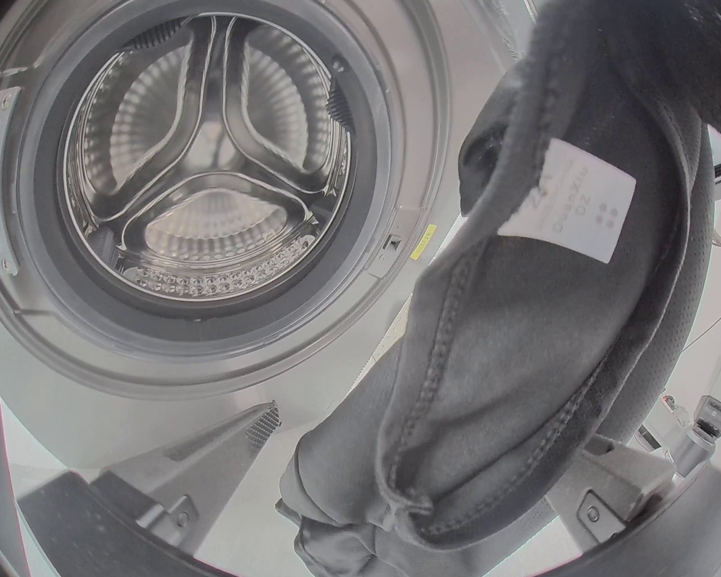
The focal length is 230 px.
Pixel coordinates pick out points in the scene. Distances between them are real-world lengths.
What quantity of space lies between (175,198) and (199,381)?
0.317 meters

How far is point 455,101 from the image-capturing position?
7.21 inches

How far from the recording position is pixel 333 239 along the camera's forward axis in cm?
28.1

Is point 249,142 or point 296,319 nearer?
point 296,319

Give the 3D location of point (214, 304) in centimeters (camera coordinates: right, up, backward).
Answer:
(-18.4, -2.0, -26.7)

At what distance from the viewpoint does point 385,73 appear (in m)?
0.146

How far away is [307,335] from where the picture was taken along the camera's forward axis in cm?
29.6

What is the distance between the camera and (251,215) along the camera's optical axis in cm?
45.0

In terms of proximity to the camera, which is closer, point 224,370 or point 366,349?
point 224,370

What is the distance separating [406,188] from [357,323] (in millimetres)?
195

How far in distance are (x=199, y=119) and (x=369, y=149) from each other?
30.4 centimetres

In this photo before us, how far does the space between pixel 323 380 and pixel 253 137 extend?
441 mm

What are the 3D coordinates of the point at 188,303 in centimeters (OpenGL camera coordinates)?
(-21.0, -1.8, -24.9)

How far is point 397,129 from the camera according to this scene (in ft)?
0.610

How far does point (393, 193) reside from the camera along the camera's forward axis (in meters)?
0.235

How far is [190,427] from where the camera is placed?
10.16 inches

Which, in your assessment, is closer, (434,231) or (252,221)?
(434,231)
